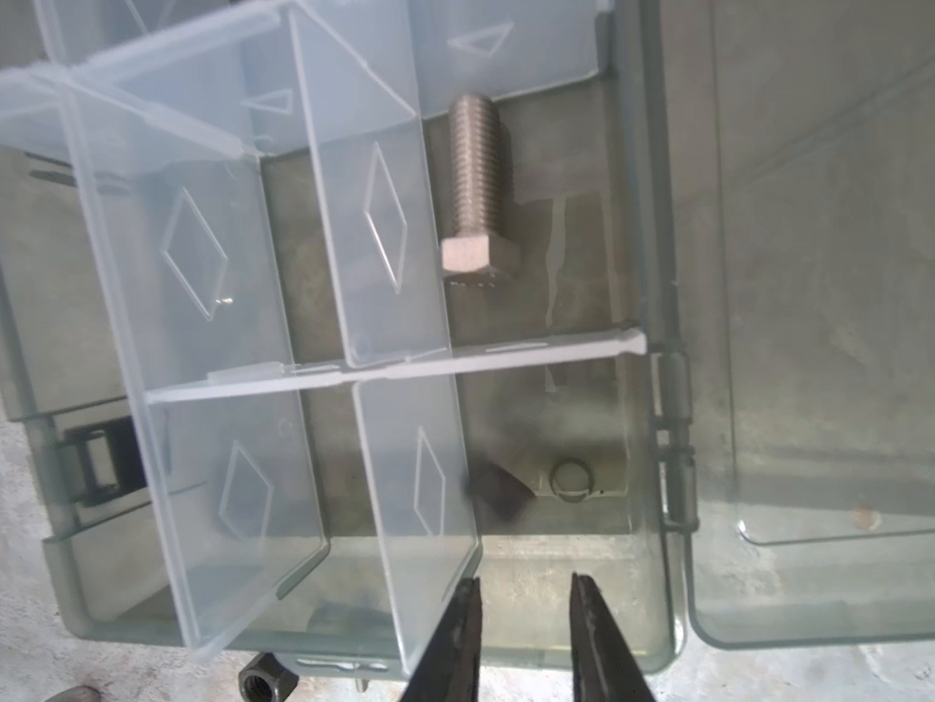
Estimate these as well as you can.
> Determine the displacement, expressed in the gripper frame, that brings the fingertips to the lid at pixel column 900, row 244. I need it in centimetres.
right: 10.9 cm; up: 6.6 cm; forward: 5.5 cm
> Find: distance between gripper tips and the thick bolt at pixel column 479, row 256. I need it in centimetres.
8.5 cm
